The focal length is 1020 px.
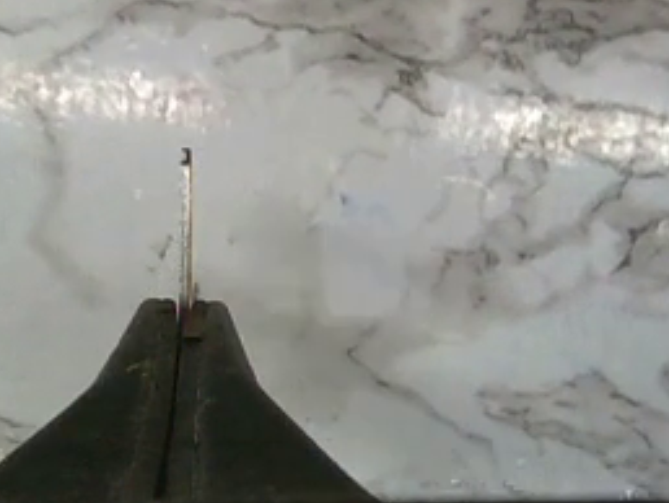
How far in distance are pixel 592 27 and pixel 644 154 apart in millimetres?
32

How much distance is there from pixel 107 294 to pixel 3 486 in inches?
6.43

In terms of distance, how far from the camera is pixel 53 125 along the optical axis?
244 millimetres

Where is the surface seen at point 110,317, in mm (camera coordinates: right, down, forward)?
(-54, 16, 244)

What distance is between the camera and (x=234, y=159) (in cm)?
24.2

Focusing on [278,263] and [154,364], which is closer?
[154,364]

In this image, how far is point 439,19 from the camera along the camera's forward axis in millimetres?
241

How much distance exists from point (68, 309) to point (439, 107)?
10.1 cm

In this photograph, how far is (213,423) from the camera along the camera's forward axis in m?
0.099

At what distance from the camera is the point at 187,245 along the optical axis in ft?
0.796

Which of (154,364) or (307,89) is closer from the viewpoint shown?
(154,364)

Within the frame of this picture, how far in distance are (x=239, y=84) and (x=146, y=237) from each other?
1.70 inches

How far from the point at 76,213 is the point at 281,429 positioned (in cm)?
15.9

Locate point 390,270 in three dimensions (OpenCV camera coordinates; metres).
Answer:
(0.012, 0.004, 0.242)

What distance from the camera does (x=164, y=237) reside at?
243mm

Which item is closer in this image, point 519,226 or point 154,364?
point 154,364

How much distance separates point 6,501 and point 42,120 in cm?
17.9

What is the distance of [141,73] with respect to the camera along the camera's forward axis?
0.797ft

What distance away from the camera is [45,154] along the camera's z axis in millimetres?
244

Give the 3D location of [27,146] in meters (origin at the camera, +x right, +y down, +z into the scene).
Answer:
(-0.076, -0.026, 0.244)

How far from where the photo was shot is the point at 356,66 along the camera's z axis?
242 millimetres
